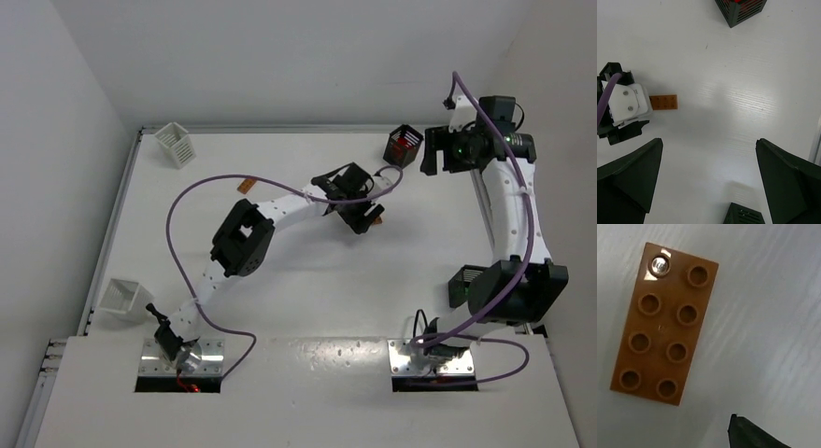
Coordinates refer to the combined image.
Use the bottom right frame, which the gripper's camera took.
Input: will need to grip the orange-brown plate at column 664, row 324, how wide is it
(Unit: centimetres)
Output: 3.1 centimetres.
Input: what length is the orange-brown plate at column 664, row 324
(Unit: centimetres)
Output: 6.3 centimetres.
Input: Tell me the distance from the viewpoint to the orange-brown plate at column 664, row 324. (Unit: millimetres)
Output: 149 millimetres.
